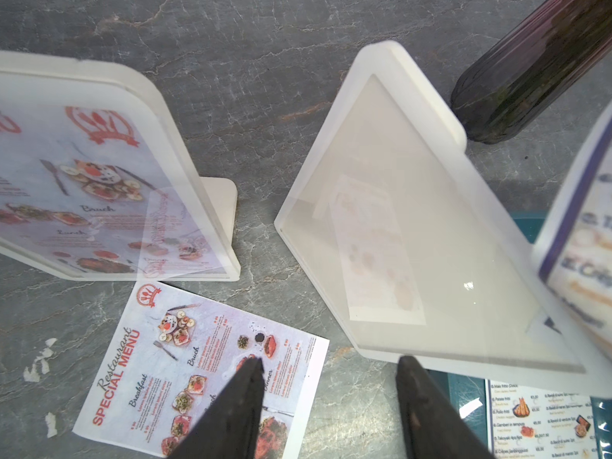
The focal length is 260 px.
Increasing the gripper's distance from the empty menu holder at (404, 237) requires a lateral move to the left.
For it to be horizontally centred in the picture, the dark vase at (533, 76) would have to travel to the left.
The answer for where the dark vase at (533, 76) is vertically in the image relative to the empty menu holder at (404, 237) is up.
